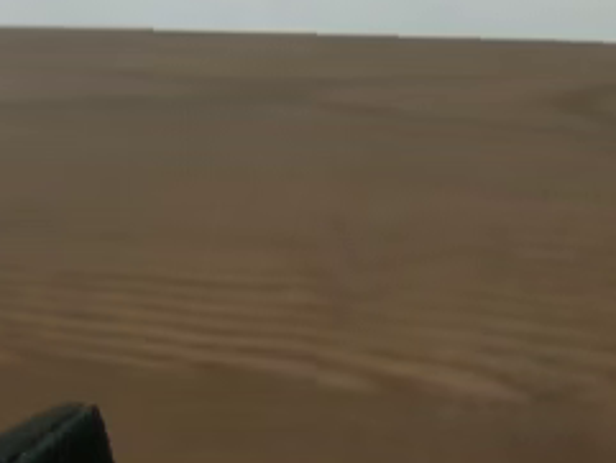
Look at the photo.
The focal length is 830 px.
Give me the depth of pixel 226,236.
44.0 centimetres
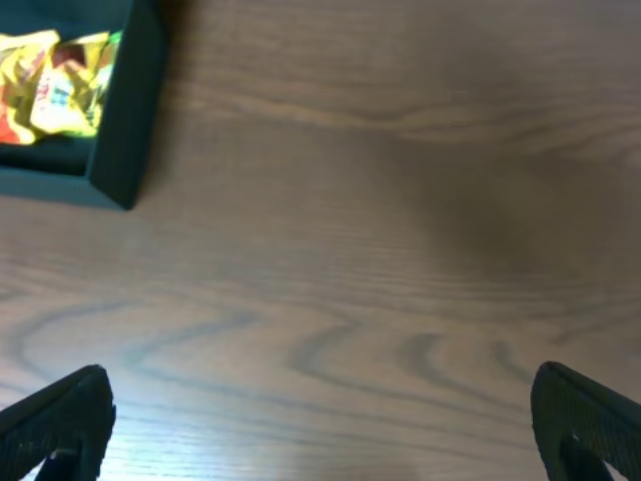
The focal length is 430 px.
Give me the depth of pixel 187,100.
40.5 centimetres
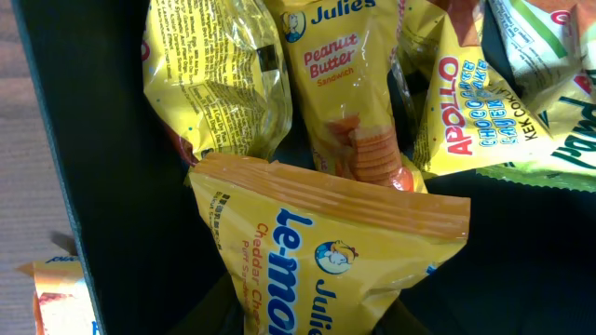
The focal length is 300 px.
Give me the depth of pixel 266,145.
11.7 centimetres
